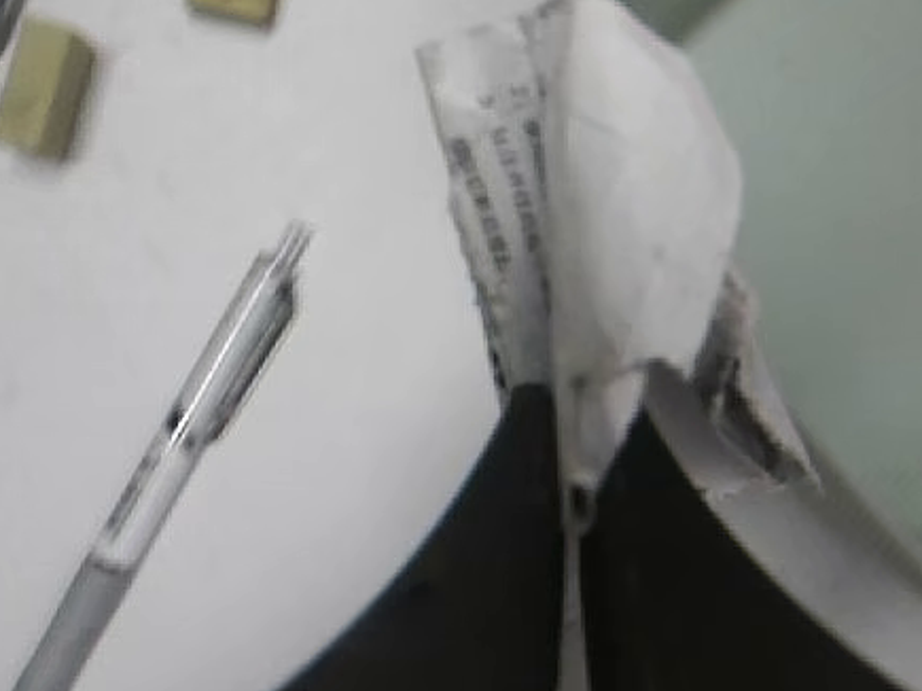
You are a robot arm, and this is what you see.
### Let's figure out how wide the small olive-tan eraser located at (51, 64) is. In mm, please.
18 mm

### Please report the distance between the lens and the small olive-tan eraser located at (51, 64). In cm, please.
25.3 cm

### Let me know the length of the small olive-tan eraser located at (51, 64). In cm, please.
3.2 cm

